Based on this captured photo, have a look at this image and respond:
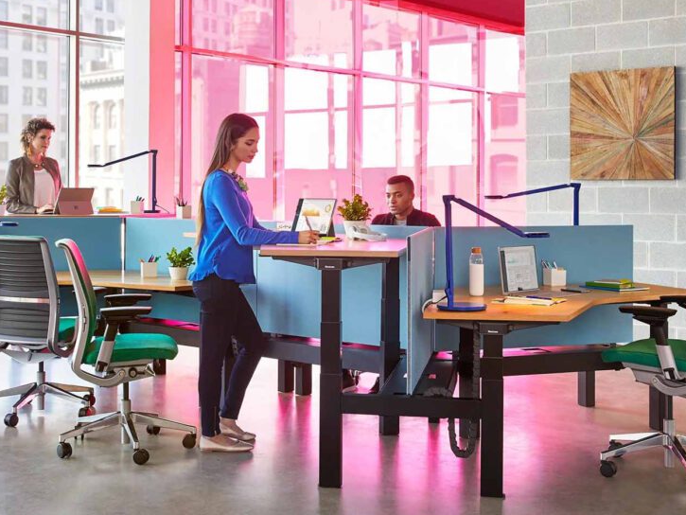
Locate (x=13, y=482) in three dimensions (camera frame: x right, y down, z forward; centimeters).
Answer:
(-136, 93, 419)

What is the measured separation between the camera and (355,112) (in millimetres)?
11731

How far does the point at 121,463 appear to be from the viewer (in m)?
4.50

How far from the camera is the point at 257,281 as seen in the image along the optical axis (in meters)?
5.46

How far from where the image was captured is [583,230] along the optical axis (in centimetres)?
532

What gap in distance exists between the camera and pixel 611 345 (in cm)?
535

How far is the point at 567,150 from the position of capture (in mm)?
7581

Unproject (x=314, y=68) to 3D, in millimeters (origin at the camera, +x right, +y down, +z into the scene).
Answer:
(-313, -2087, 11178)

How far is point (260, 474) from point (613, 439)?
1.58 m

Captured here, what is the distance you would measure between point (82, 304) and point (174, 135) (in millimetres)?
5317

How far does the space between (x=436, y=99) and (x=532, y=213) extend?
531 centimetres

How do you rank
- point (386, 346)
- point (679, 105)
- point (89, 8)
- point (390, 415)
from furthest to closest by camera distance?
point (89, 8)
point (679, 105)
point (386, 346)
point (390, 415)

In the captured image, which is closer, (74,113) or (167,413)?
(167,413)

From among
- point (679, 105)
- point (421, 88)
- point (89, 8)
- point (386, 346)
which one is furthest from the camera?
point (421, 88)

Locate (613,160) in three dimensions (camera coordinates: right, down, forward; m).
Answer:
(1.96, -0.70, 7.30)

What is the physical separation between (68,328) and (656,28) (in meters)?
4.54

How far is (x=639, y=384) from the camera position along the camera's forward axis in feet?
20.6

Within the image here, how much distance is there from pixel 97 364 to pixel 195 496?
858mm

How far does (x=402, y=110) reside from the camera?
12.4 metres

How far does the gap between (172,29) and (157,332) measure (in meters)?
4.48

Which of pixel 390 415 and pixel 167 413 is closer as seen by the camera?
pixel 390 415

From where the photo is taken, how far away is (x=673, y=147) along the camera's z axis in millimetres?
6989

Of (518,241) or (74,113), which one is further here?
(74,113)
